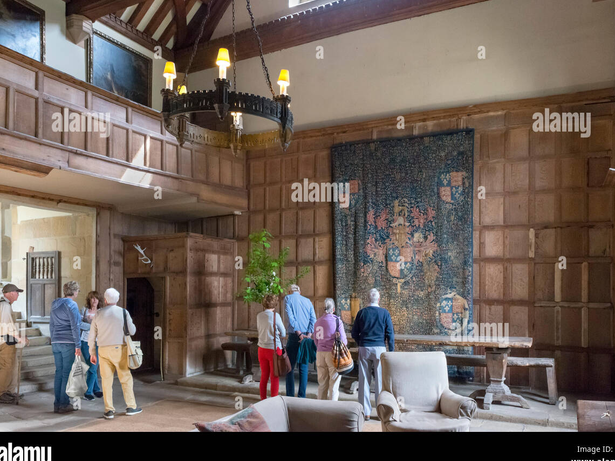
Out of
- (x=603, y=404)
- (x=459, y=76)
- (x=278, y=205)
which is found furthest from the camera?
(x=278, y=205)

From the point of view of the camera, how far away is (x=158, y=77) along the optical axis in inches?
411

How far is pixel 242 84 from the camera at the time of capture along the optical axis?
10.2 metres

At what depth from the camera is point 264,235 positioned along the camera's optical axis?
900 centimetres

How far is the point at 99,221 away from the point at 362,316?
18.7 feet

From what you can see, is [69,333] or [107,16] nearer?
[69,333]

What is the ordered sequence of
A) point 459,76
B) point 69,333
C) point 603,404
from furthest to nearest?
point 459,76
point 69,333
point 603,404

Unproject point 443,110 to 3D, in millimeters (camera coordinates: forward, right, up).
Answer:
(8324, 2234, 1972)

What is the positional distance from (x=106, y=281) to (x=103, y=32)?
14.8ft

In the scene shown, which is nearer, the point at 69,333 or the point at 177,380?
the point at 69,333

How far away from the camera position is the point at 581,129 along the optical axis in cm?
735

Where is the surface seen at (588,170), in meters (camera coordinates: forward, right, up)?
(7.30, 4.07, 0.88)

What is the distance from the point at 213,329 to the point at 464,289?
4554 millimetres

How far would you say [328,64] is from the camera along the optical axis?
9.32 meters

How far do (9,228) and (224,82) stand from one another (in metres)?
9.83

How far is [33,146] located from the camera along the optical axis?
647cm

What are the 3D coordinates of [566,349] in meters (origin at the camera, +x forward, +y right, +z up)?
(7.30, 3.73, -1.70)

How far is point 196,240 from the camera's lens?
9240 mm

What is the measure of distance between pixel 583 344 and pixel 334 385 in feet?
12.5

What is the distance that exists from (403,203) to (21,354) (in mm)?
6444

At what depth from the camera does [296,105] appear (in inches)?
381

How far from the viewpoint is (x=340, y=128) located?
929cm
